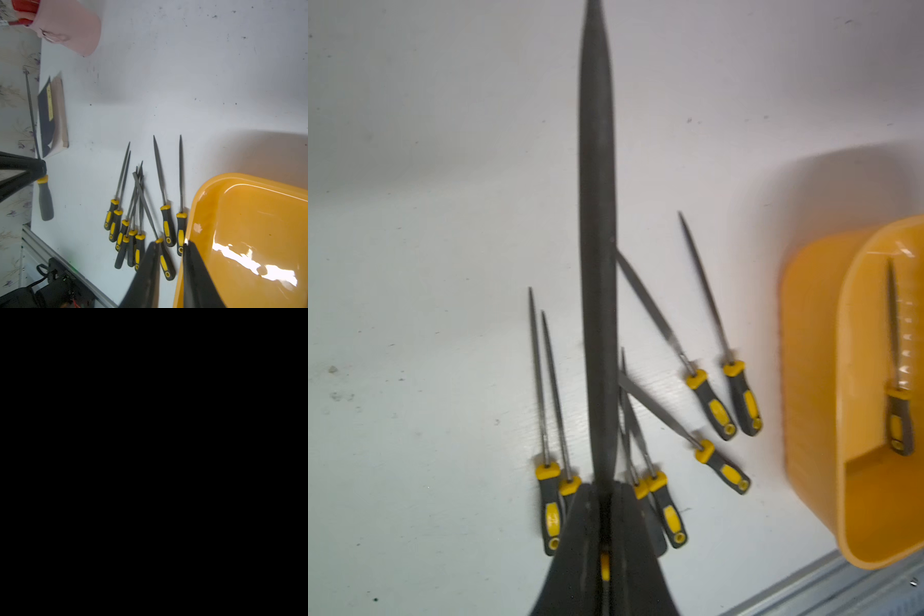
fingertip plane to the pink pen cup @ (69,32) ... 0.346m
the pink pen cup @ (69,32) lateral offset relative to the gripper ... Left 0.200m
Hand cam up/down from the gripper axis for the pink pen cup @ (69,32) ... Up
